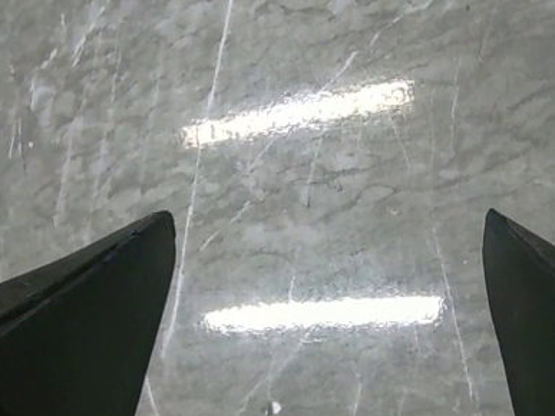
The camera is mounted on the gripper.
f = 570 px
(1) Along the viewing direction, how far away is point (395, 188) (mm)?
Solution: 292 millimetres.
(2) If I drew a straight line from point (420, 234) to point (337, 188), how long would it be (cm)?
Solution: 5.2 centimetres.
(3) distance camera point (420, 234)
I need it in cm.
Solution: 28.9 centimetres.
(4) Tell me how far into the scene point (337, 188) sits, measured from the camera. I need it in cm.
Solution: 30.7 centimetres.
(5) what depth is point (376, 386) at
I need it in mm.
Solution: 310 millimetres.
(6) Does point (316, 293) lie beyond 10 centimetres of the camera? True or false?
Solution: True.
